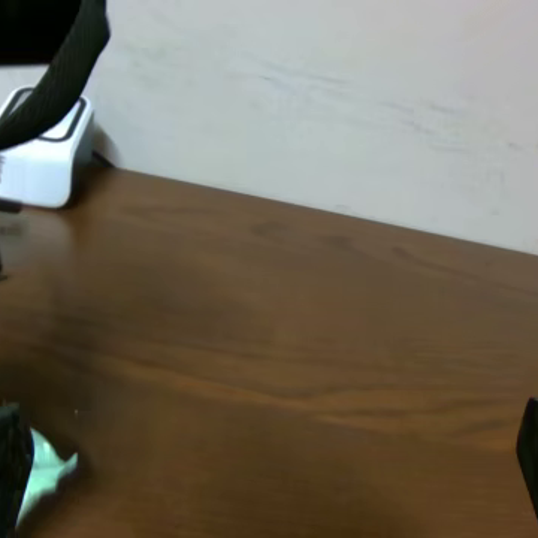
Query: Approach-axis distance from fingertips to the pouch at pixel x=44, y=458, please.
Result: 4.4 inches
Query: What is the lateral distance, with direction, from the gripper tips to the pouch at pixel x=44, y=458?
Result: left by 4.5 inches
